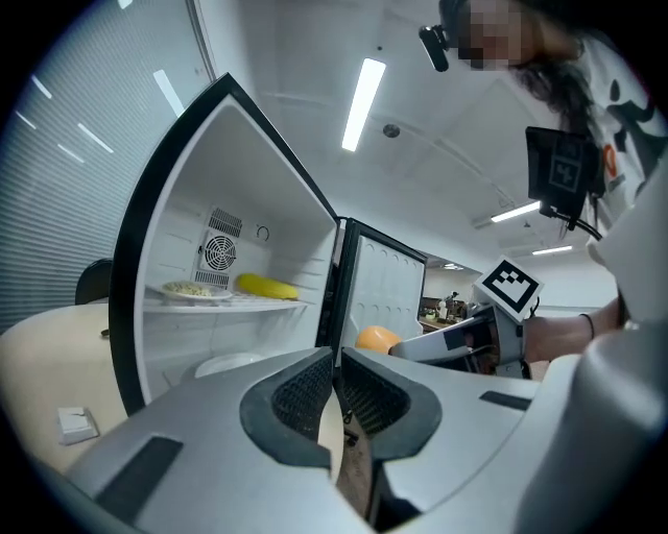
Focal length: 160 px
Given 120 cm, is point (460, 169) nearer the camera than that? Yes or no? no
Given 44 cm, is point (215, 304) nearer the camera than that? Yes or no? yes
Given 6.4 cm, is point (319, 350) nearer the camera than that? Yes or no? no
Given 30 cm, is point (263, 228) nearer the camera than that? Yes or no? no
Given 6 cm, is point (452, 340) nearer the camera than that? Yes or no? no
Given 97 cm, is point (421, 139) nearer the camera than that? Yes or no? no
